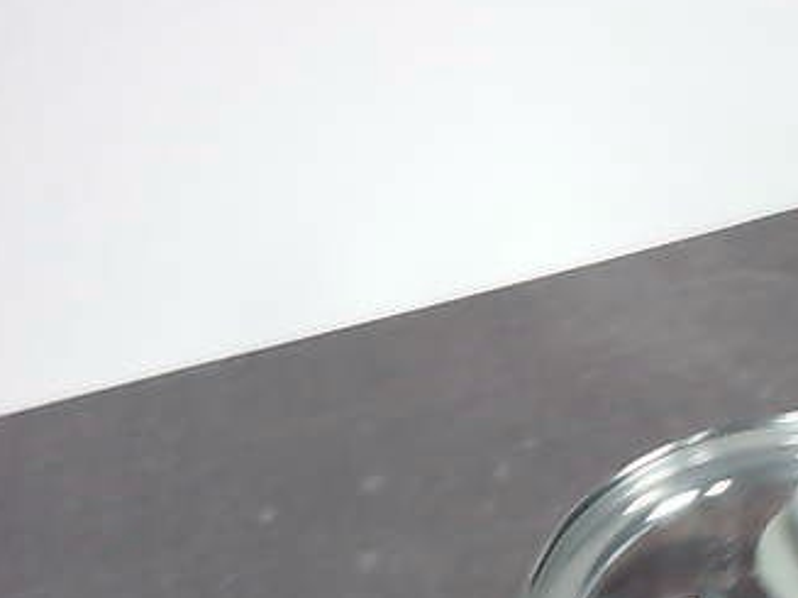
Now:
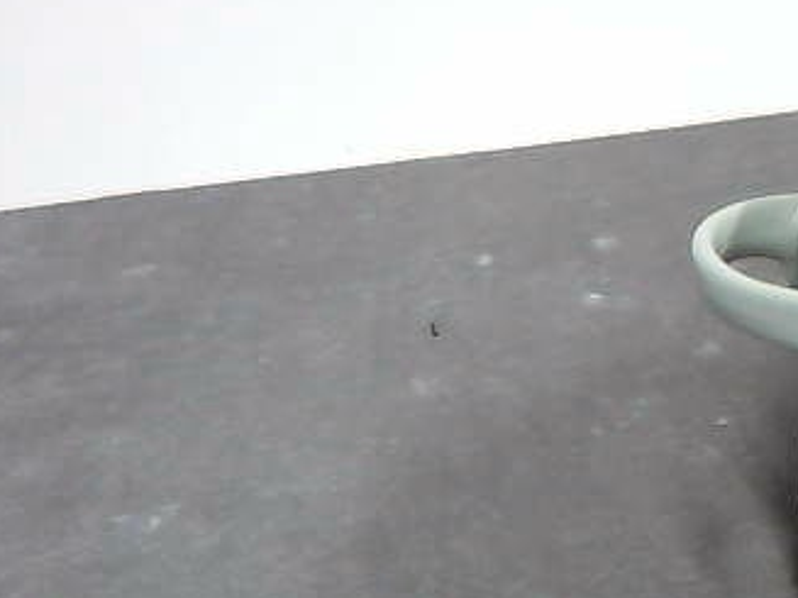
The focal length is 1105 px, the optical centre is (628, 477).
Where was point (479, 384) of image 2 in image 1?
out of view
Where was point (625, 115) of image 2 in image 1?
[374, 300]
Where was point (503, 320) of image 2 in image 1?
[295, 597]
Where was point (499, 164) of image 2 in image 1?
[263, 371]
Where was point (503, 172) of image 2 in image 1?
[269, 383]
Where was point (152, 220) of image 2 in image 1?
out of view
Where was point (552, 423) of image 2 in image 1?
out of view
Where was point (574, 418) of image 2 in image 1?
out of view
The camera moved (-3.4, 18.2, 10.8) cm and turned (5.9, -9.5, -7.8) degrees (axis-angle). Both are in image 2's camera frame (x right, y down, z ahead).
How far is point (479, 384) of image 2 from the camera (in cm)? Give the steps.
Match in image 1: out of view, so can't triangulate
Estimated depth ≈ 45.8 cm
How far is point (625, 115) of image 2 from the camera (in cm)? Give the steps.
Match in image 1: (374, 300)
Lens distortion: small
With the camera's turn undone = (374, 300) rotated by (-5.9, 9.5, 7.8) degrees = (581, 398)
Shift in y = 398 - 115 = 283 px
Pixels from centre = 398 - 477 = -79 px
Depth = (focal length × move down - pixels from centre × move ahead) / shift = (1105 × 18.2 - (-79) × 10.8) / 283 = (20111 - (-853.2)) / 283 = 20964.2 / 283 = 74.1 cm
